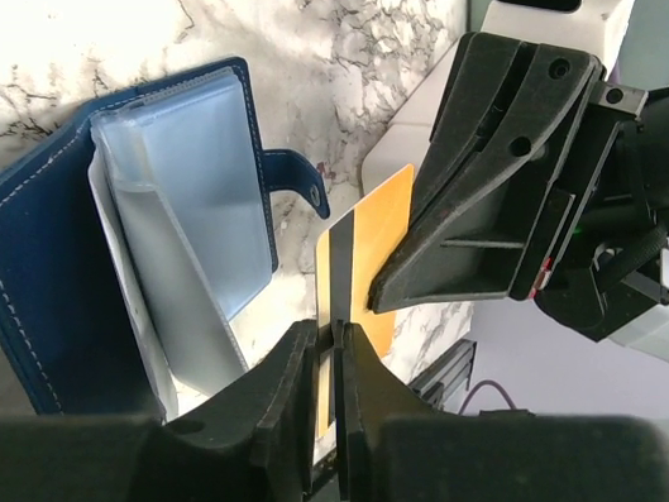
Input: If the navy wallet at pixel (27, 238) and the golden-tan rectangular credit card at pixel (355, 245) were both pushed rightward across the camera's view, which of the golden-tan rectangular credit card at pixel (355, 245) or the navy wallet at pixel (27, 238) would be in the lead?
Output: the golden-tan rectangular credit card
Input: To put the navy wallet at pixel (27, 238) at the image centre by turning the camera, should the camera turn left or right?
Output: left
